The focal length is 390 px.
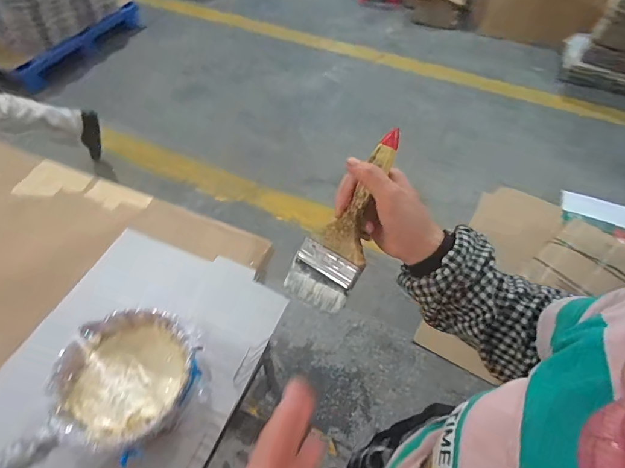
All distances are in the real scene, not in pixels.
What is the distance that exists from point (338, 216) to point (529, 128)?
6.555ft

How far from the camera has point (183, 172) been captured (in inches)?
68.78

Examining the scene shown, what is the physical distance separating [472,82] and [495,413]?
2.302 meters

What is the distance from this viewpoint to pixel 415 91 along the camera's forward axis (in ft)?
6.957

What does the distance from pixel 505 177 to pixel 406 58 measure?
0.943m

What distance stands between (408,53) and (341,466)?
2249 mm

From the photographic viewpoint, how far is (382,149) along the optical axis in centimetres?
39.1

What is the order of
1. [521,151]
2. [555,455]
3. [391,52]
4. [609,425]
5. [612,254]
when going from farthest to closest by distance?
[391,52]
[521,151]
[612,254]
[555,455]
[609,425]

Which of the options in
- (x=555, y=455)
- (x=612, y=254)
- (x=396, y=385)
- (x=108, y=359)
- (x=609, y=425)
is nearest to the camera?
(x=609, y=425)

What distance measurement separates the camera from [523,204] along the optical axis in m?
1.648

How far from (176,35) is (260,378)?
6.428ft

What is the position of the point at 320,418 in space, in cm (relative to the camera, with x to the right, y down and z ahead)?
(2.2, 56.7, 117.1)

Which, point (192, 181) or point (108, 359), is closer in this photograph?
point (108, 359)

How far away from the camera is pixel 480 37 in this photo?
2.503m

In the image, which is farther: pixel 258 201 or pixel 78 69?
pixel 78 69

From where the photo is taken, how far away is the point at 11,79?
6.494ft

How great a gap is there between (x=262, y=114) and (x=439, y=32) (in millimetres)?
1323

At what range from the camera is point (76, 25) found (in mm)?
2067

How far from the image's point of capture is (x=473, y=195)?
1810 mm

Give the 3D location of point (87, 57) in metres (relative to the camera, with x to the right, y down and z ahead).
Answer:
(-1.261, -0.986, 2.183)

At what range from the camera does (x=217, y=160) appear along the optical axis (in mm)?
2080

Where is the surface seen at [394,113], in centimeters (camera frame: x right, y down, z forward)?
(41.8, -61.8, 206.1)

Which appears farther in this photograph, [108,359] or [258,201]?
[258,201]
